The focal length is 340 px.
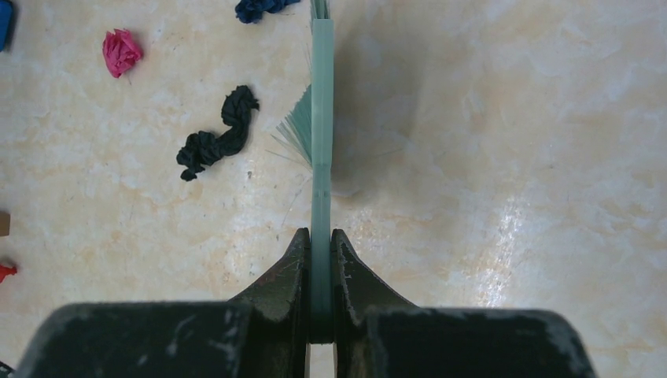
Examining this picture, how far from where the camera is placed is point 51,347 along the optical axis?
0.106ft

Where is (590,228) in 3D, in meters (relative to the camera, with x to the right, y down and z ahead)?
(0.156, 0.023, 0.204)

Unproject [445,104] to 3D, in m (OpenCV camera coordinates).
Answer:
(0.075, -0.058, 0.227)

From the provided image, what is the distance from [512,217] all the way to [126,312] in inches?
9.00

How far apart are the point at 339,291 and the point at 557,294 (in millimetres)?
192

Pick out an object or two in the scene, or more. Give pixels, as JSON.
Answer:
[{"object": "green brush", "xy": [321, 103]}]

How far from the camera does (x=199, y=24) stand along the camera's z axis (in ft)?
0.946

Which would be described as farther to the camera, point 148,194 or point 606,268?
point 148,194

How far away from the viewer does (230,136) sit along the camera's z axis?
0.275 meters

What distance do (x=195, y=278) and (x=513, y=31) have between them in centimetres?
31.2

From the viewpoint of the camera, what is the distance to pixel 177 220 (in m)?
0.309

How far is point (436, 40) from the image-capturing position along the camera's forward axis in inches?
8.93

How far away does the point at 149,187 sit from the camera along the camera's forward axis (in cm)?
31.8

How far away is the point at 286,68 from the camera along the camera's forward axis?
26.4 cm

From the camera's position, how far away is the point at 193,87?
0.965 feet

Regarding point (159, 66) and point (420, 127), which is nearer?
point (420, 127)

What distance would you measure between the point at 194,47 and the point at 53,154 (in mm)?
211

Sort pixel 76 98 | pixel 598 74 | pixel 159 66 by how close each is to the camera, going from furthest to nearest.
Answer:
pixel 76 98
pixel 159 66
pixel 598 74
